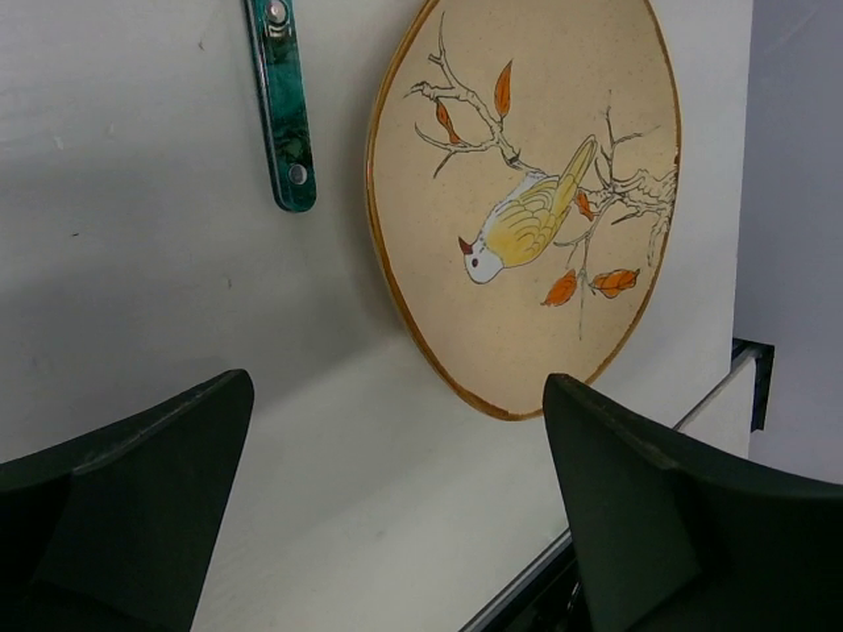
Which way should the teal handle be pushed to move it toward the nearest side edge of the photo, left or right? left
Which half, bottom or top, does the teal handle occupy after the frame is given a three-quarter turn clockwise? bottom
